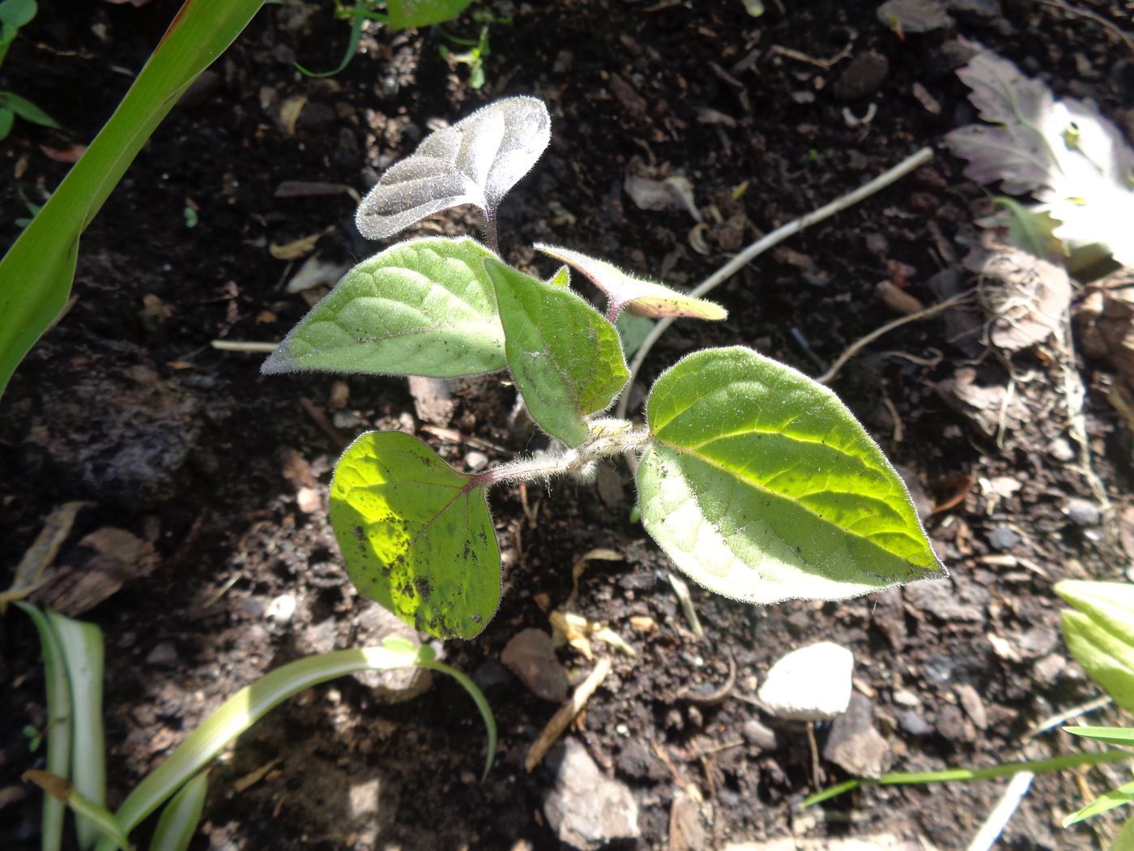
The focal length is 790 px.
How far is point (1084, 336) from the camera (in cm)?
18.6
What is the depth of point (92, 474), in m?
0.141
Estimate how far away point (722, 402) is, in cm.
10.8
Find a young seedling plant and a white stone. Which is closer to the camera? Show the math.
Young seedling plant: pixel (564, 357), depth ≈ 10.9 cm
White stone: pixel (810, 683), depth ≈ 14.6 cm
Depths: 10.9 < 14.6
Closer: young seedling plant
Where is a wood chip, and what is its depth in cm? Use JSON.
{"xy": [566, 715], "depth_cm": 14.4}
